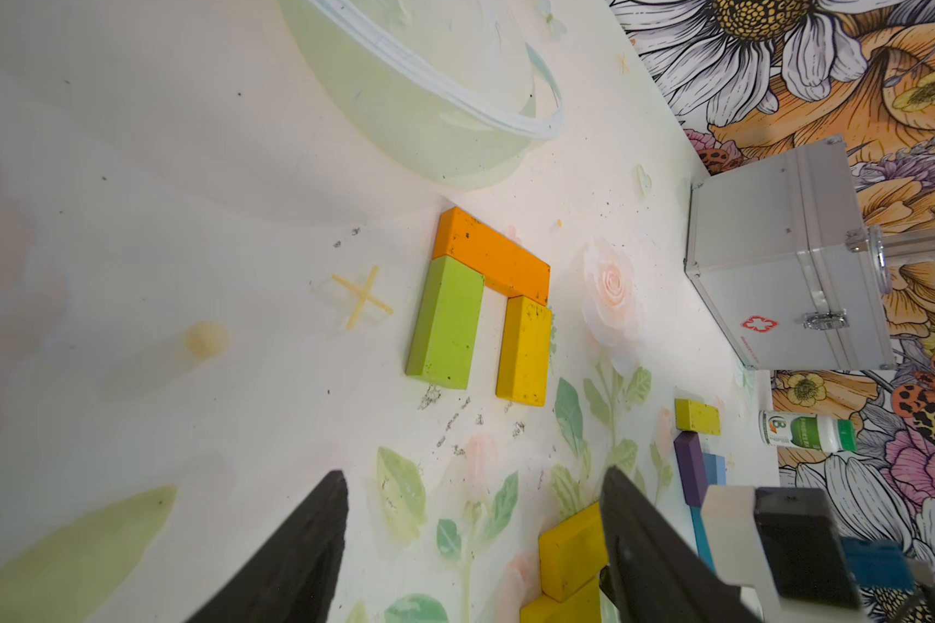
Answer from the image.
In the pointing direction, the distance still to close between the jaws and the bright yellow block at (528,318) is 13.5 cm.
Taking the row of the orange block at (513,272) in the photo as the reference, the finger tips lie below it.
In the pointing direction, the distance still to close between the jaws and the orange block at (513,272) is 14.6 cm.
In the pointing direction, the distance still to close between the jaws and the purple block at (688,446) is 19.5 cm.
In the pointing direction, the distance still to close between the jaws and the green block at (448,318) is 10.0 cm.
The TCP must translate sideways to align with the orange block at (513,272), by 2.2 cm right.
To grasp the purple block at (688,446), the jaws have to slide right.
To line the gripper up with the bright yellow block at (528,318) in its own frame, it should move 3.1 cm right and 3.4 cm down.
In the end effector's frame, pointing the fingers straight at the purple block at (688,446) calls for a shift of 20.9 cm right and 21.1 cm down.
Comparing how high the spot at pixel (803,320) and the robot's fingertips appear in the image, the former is higher.
